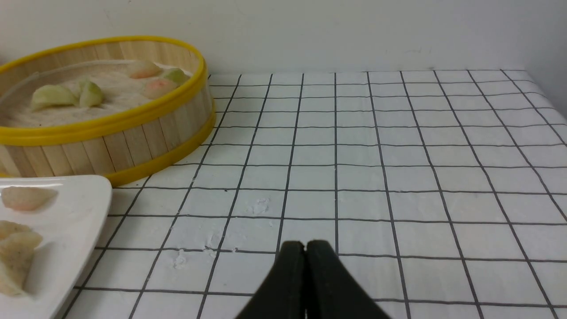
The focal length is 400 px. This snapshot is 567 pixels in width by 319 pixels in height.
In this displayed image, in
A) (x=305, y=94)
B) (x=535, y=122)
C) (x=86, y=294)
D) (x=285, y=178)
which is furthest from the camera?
(x=305, y=94)

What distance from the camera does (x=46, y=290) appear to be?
0.971 ft

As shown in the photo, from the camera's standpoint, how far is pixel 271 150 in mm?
441

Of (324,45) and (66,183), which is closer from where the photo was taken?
(66,183)

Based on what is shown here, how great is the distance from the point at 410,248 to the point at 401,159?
12.4cm

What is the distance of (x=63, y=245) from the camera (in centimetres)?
33.2

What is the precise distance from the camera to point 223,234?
0.339 m

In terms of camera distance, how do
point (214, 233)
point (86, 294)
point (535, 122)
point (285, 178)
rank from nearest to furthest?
point (86, 294)
point (214, 233)
point (285, 178)
point (535, 122)

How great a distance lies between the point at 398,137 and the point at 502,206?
0.136 metres

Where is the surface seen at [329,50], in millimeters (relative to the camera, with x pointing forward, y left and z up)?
(583, -55, 169)

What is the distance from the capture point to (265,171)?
1.345 feet

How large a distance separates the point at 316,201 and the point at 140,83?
312 mm

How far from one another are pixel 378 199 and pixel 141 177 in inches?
9.30

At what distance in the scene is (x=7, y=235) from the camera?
324 millimetres

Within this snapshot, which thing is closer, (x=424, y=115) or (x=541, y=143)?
(x=541, y=143)

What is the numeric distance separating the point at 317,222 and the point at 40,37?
1.746 ft

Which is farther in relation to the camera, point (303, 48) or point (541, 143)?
point (303, 48)

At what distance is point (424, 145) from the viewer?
0.433 metres

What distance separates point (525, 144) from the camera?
42.3 cm

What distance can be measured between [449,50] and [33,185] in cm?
53.5

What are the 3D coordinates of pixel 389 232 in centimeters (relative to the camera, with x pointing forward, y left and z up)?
(33.2, -8.0, -5.5)

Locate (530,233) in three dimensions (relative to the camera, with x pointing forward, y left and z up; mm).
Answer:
(323, -191, -53)

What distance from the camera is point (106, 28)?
587 millimetres
